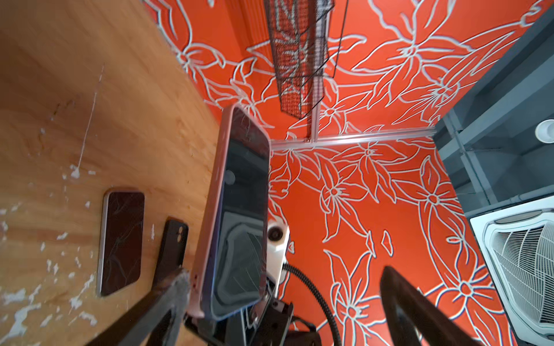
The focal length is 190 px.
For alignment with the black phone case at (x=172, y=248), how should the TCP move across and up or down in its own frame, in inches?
9.6 in to the left and 10.4 in down
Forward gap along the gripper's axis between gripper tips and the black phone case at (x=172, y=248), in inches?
10.0 in
